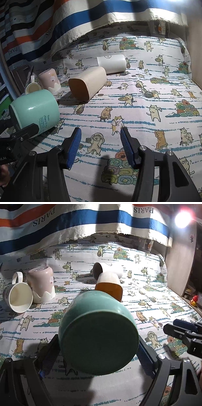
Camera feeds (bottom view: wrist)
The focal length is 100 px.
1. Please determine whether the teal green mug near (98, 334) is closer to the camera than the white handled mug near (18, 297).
yes
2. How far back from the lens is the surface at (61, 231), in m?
0.251 meters
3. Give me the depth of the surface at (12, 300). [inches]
8.5 inches
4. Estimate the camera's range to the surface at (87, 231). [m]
0.285 meters
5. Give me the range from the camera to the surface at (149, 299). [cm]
31.9 centimeters
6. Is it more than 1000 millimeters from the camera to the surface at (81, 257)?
no
